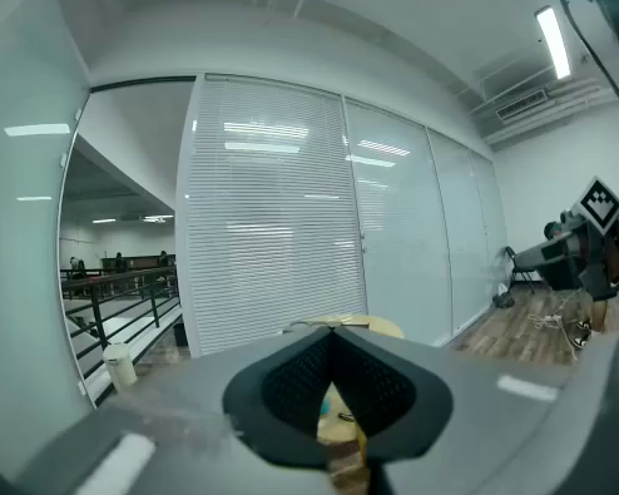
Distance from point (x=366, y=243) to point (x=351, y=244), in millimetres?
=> approx. 121 millimetres
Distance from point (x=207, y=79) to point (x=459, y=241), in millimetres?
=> approx. 2780 millimetres
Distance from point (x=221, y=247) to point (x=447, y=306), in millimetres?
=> approx. 2136 millimetres
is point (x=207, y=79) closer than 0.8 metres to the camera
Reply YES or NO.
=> NO
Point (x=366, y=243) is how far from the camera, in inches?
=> approx. 52.2 inches
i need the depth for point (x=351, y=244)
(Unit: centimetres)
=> approx. 130.1 centimetres
